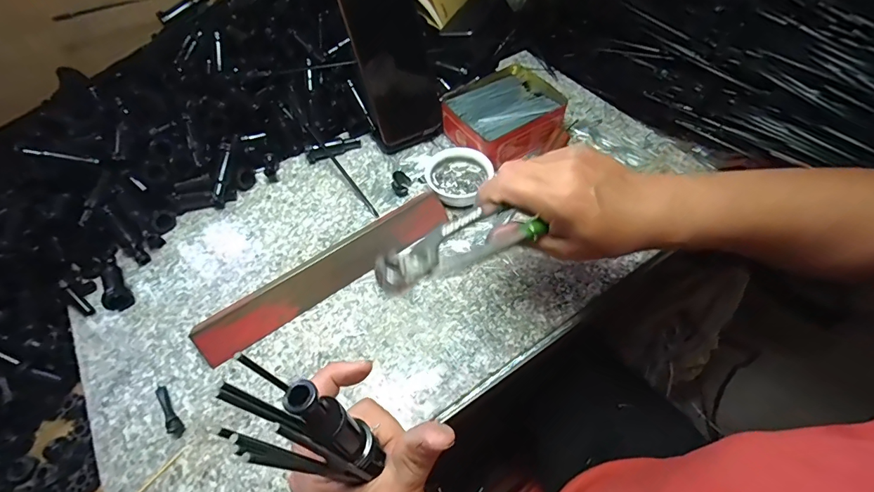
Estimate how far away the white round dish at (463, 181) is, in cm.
46.4
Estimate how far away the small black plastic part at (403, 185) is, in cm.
46.8
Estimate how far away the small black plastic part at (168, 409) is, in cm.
34.3
